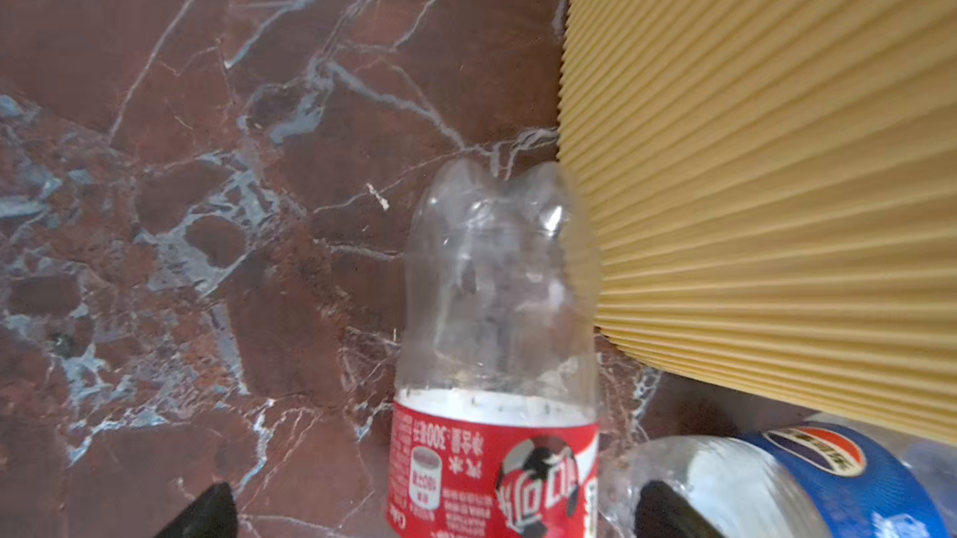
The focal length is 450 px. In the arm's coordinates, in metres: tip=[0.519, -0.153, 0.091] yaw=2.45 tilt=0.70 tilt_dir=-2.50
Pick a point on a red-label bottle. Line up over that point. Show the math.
Red-label bottle: at (492, 411)
Spot straight below the gripper: (417, 487)
Error right in the picture ~ 0.017 m
Error up in the picture ~ 0.018 m
Picture right, in the arm's axes = (cos(yaw), sin(yaw)) = (cos(2.45), sin(2.45)) = (-0.770, 0.638)
Picture up, in the arm's axes = (-sin(yaw), cos(yaw)) = (-0.638, -0.770)
Move = error right * picture right + error up * picture up = 0.017 * (-0.770, 0.638) + 0.018 * (-0.638, -0.770) = (-0.025, -0.003) m
Target = tip + move = (0.519, -0.153) + (-0.025, -0.003) = (0.494, -0.156) m
Length of the move = sqrt((-0.025)**2 + (-0.003)**2) = 0.025 m
Lined up before moving (within 0.02 m)? 0.025 >= 0.02, so no
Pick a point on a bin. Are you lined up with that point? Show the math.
Bin: at (836, 136)
Spot straight below the gripper: (417, 487)
Error right in the picture ~ 0.064 m
Error up in the picture ~ 0.066 m
Picture right, in the arm's axes = (cos(yaw), sin(yaw)) = (cos(2.45), sin(2.45)) = (-0.770, 0.638)
Picture up, in the arm's axes = (-sin(yaw), cos(yaw)) = (-0.638, -0.770)
Move = error right * picture right + error up * picture up = 0.064 * (-0.770, 0.638) + 0.066 * (-0.638, -0.770) = (-0.091, -0.010) m
Target = tip + move = (0.519, -0.153) + (-0.091, -0.010) = (0.428, -0.163) m
Length of the move = sqrt((-0.091)**2 + (-0.010)**2) = 0.092 m
Lined up (within 0.02 m)? 0.092 >= 0.02, so no
